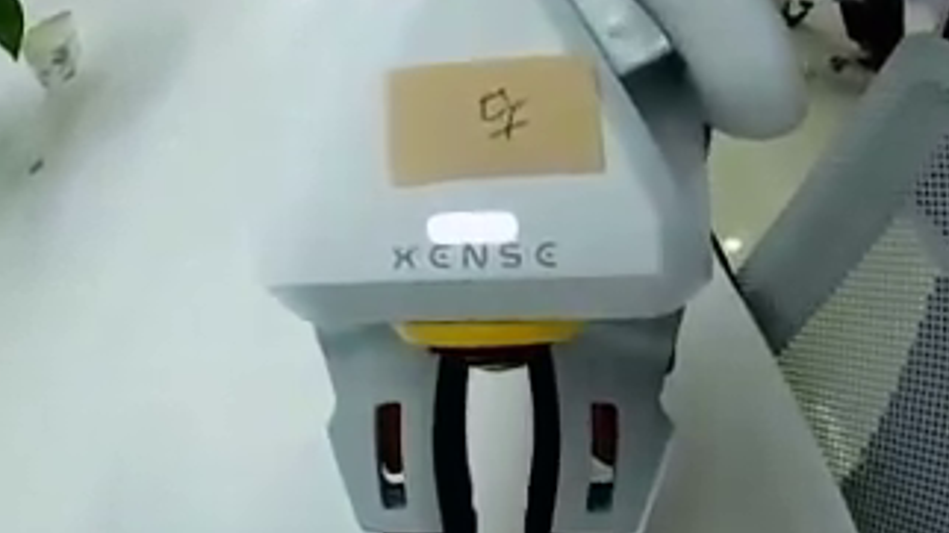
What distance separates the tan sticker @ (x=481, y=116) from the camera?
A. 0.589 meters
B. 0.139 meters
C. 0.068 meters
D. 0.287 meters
C
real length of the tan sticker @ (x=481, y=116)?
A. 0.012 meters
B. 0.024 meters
B
